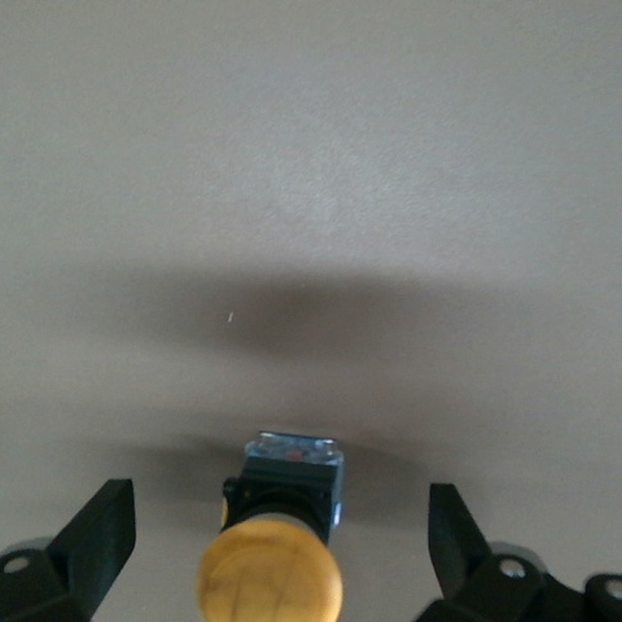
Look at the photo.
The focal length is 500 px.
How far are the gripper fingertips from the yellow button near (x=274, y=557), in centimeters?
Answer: About 3.7 centimeters
